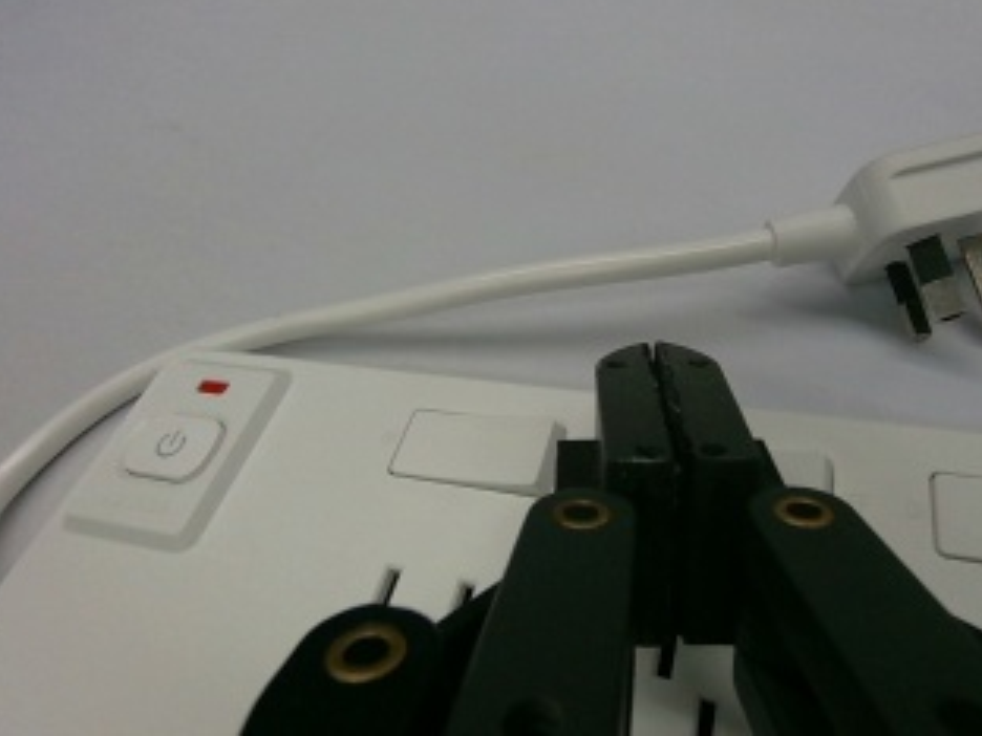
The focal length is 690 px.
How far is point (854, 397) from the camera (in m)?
0.14
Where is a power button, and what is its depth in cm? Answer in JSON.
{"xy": [174, 441], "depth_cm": 12.6}
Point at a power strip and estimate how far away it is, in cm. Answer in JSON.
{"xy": [300, 492], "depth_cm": 11.8}
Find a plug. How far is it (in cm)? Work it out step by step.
Position in the image: (936, 199)
Opposite edges: (897, 156), (928, 313)
Apparent size = sqrt((928 - 897)^2 + (313 - 156)^2) = 160 px
Real size ≈ 3.2 cm
Depth = focal length * real size / apparent size = 690 * 3.2 / 160 = 13.8 cm
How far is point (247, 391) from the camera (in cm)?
13.2
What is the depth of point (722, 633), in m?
0.08
